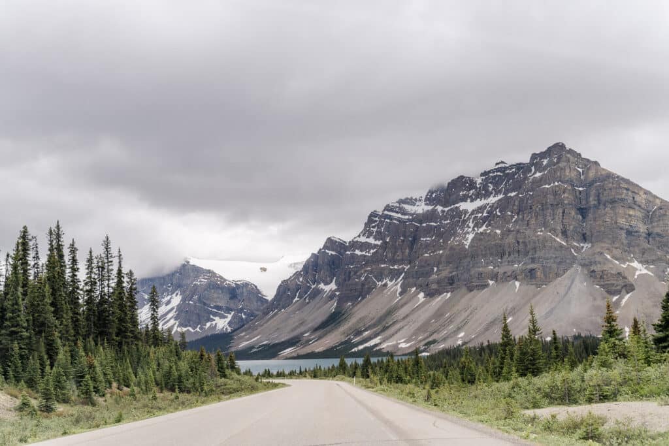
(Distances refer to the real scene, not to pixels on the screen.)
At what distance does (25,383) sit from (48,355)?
33.1ft

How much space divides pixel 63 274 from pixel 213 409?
145 feet

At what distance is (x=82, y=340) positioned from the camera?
208ft

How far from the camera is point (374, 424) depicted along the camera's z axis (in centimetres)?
1989

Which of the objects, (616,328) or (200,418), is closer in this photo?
(200,418)

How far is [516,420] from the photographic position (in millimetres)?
21047

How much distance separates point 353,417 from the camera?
22.7 meters

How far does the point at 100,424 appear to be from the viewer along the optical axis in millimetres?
25812

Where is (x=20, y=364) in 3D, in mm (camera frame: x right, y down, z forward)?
(-27867, 12527, 46844)

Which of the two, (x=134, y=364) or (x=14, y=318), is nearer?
(x=14, y=318)

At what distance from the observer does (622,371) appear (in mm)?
26141

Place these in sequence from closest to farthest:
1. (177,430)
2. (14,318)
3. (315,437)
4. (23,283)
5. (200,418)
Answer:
(315,437) → (177,430) → (200,418) → (14,318) → (23,283)

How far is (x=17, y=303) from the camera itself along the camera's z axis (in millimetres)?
50250

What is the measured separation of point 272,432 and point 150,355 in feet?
190

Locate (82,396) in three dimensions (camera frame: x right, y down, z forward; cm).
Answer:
(-2110, 1451, 4422)

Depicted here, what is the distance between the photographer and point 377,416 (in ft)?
75.8

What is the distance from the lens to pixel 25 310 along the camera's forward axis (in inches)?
2131

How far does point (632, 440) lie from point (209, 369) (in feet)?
213

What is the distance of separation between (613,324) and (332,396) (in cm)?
3854

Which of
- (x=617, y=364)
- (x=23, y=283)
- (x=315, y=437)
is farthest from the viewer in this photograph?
(x=23, y=283)

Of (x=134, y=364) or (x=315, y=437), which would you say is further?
(x=134, y=364)

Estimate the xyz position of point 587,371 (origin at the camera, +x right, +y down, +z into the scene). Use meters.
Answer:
(14.26, 8.41, 29.80)

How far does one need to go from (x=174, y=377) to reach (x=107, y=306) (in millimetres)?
19436
